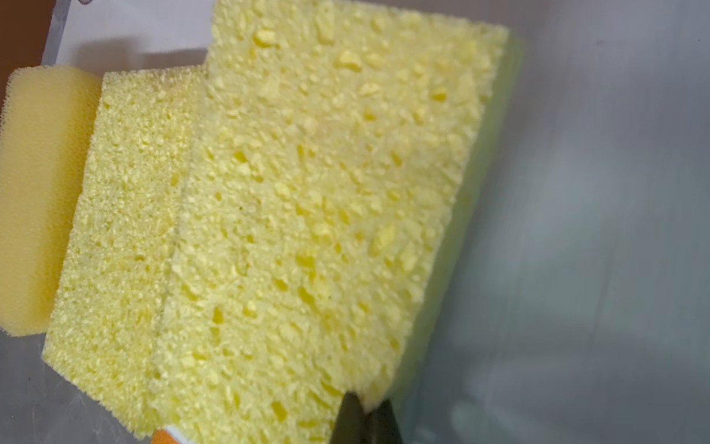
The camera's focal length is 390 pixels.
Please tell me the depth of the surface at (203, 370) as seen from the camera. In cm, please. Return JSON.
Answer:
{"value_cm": 11.6}
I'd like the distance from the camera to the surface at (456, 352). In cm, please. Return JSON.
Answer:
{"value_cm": 10.1}
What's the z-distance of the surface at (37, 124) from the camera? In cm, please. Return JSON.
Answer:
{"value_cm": 18.2}
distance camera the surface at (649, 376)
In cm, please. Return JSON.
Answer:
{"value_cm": 8.0}
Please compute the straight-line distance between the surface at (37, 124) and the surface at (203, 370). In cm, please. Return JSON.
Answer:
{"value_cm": 14.9}
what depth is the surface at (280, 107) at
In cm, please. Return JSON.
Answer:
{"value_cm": 9.8}
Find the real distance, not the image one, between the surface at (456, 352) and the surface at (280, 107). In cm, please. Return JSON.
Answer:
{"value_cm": 7.4}
